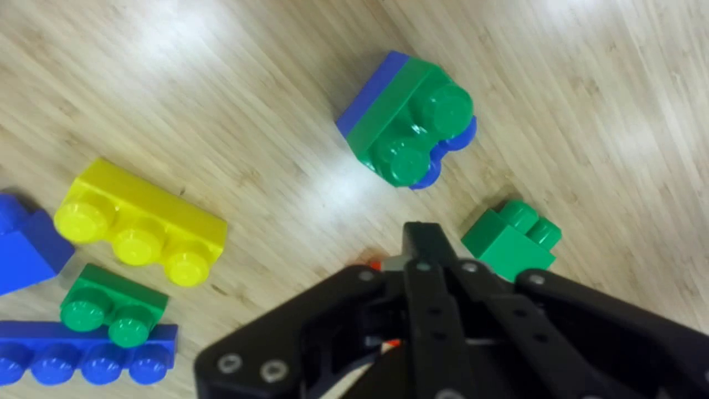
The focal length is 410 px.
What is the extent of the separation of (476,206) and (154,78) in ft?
0.849

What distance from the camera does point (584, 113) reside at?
32.1 centimetres

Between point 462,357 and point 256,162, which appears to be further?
point 256,162

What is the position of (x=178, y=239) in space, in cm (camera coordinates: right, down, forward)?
(-11.5, 2.5, 26.6)

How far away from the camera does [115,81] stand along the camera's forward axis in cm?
25.1

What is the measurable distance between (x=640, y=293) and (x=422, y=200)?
11.28 inches

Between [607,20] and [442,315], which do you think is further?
[607,20]

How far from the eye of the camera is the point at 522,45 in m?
0.287

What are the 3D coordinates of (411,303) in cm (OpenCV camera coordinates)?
(1.4, 2.5, 10.1)

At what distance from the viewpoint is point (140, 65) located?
0.820 ft

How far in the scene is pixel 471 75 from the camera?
0.291 metres

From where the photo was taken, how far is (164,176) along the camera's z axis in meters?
0.285

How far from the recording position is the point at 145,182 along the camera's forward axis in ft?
0.928

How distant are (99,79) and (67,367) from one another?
0.211 m

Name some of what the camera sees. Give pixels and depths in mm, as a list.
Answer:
- blue block (373, 94): 258 mm
- green block (382, 125): 222 mm

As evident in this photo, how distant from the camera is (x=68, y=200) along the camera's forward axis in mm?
238

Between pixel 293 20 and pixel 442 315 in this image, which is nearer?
pixel 442 315

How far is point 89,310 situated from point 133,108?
0.475 feet
